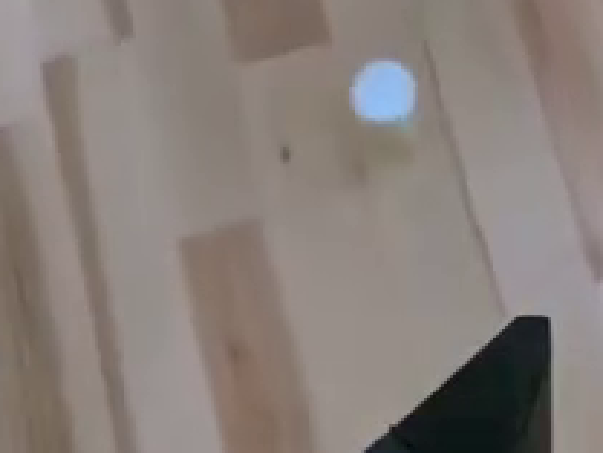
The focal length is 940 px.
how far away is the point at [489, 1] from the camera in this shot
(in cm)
about 45.2 centimetres

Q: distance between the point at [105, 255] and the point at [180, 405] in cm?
about 7.7 centimetres

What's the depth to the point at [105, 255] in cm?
about 46.3 centimetres

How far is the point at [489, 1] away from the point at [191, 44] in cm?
about 14.4 centimetres

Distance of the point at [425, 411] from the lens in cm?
about 8.0 centimetres

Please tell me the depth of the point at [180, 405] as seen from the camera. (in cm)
about 44.4 centimetres

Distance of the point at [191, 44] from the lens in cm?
about 47.5 centimetres

